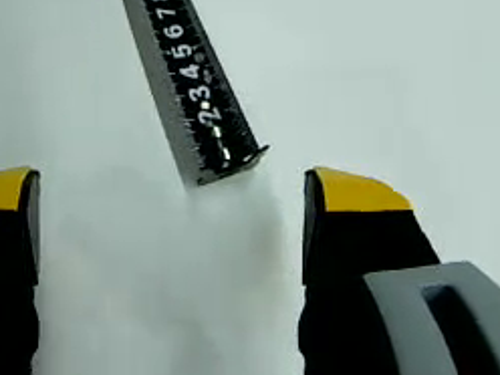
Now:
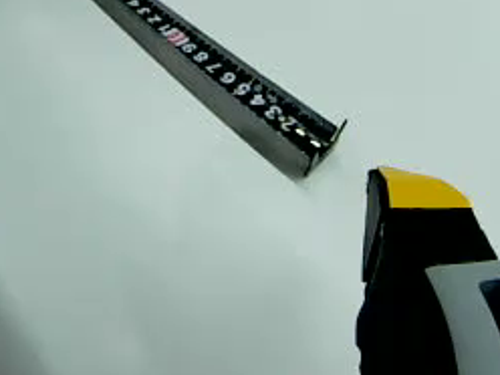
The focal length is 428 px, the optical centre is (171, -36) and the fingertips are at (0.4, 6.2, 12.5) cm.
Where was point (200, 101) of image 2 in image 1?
[137, 48]
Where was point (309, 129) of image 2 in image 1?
[227, 134]
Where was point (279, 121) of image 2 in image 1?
[199, 108]
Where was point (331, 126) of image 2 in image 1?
[252, 141]
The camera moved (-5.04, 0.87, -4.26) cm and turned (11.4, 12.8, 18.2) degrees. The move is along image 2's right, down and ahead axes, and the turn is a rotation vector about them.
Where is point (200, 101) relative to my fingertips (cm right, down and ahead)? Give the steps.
Match in image 1: (137, 48)
Lens distortion: small
Without the rotation = (137, 48) rotated by (-11.4, -12.8, -18.2) degrees = (79, 169)
Parallax in x = 79 - 200 = -121 px
Pixels from centre = 79 - 171 = -92 px
Depth = (focal length × move right - pixels from centre × move ahead) / parallax = (428 × (-5.04) - (-92) × (-4.26)) / (-121) = (-2157.12 - 391.92) / (-121) = -2549.04 / (-121) = 21.1 cm
Right of the camera ≈ 1.5 cm
Down from the camera ≈ 7.0 cm
Offset = (right, down, depth) - fingertips = (1.5, 7.0, 21.1) - (0.4, 6.2, 12.5) = (1.1, 0.8, 8.6) cm
If I closed now, would that point be between the fingertips? no
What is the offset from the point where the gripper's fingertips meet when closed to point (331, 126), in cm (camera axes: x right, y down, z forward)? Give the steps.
Match in image 1: (252, 141)
Lens distortion: too large to triangulate
Depth ≈ 17.4 cm
Right of the camera ≈ 7.2 cm
Down from the camera ≈ 7.3 cm
Offset = (right, down, depth) - fingertips = (7.2, 7.3, 17.4) - (0.4, 6.2, 12.5) = (6.8, 1.1, 4.9) cm
If I closed now, would that point be between the fingertips? no
